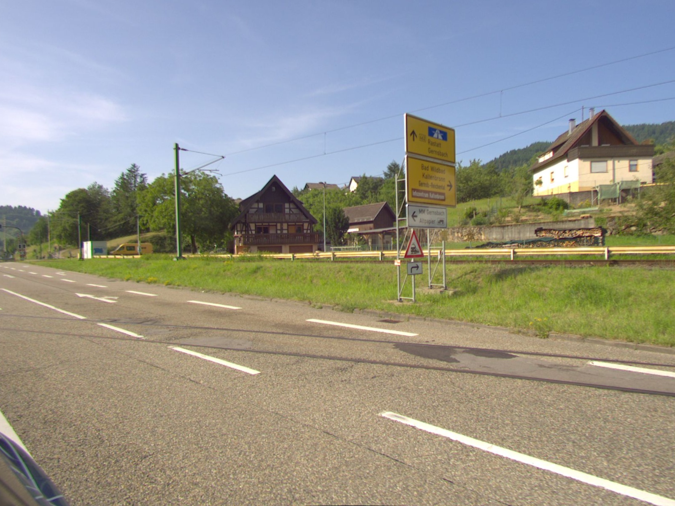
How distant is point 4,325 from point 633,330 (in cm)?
1243

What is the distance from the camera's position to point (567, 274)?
424 inches

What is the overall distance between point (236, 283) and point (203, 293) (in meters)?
1.42

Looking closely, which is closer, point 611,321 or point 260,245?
point 611,321

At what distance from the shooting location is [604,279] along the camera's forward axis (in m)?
9.49

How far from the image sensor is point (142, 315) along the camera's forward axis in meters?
11.0

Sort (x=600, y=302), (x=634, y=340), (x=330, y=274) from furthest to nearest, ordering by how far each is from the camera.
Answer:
(x=330, y=274) → (x=600, y=302) → (x=634, y=340)

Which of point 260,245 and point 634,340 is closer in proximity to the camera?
point 634,340

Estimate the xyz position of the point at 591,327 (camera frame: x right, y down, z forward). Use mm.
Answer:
(4494, 1283, 7268)

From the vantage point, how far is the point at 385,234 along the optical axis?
41930 millimetres

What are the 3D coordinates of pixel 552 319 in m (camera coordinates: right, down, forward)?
(4.14, 1.24, 7.93)

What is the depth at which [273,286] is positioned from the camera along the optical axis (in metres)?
15.9

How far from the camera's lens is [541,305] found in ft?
29.5

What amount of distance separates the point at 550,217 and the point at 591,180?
13516 mm

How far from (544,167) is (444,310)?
57.3 m

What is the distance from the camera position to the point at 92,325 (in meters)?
9.50

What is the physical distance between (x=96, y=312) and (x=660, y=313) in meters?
13.1

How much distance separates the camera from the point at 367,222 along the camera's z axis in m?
47.7

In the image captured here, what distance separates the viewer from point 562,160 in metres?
53.0

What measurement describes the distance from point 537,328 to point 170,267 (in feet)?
71.4

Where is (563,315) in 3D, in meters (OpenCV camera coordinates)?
(4.49, 1.20, 8.16)

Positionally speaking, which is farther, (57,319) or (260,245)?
(260,245)

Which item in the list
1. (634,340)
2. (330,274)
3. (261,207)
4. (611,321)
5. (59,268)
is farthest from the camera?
(261,207)
